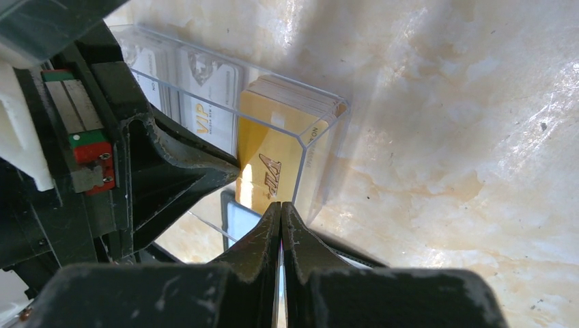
Prompt: closer to camera: the spot at [164, 210] or the spot at [163, 18]?
Response: the spot at [164, 210]

Prompt: Find the real distance, not the image one, between the spot at [464, 39] and the spot at [174, 34]. A rough figure will do. Spell it out.
Response: one hundred ninety-three millimetres

Prompt: camera to the spot at [464, 39] distance pls
A rough figure will do. Spell it out.
Response: one hundred thirty-four millimetres

Prompt: Depth estimate for the spot at [87, 81], please. A rough figure will do. Spell it out.
Response: eighty millimetres

Prompt: Which of the spot at [174, 34] and the spot at [27, 154] is at the front, depth-wise?
Response: the spot at [27, 154]

Prompt: what depth is the spot at [468, 212] at
A rough figure will do. Spell it out.
Response: one hundred seventy millimetres

Prompt: Estimate the real-world distance between the spot at [468, 212] and the spot at [164, 210]. A rough figure will do. Spell it out.
Response: one hundred seventy-three millimetres

